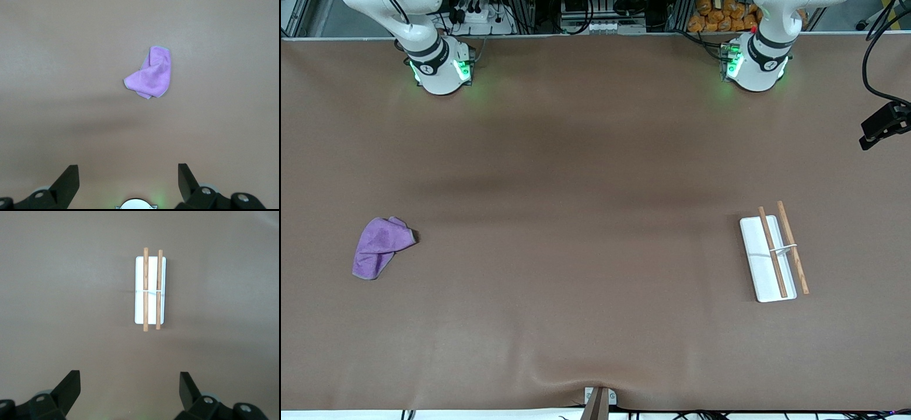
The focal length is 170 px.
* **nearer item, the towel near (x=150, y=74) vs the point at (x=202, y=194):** The point at (x=202, y=194).
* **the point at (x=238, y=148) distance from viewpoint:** 670 millimeters.
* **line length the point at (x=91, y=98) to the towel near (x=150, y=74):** 243 millimeters.
